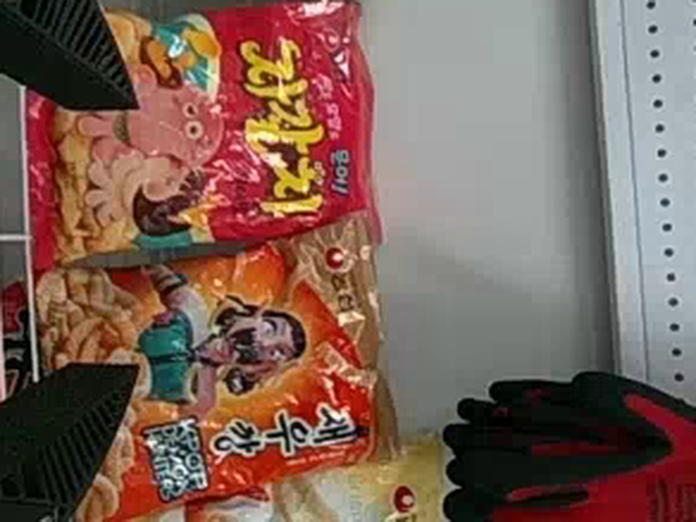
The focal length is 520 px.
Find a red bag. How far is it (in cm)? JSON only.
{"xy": [230, 165], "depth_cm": 32.1}
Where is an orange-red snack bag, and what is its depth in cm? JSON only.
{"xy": [246, 327], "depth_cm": 32.7}
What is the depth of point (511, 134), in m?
0.37
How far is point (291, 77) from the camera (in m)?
0.34
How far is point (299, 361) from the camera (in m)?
0.33
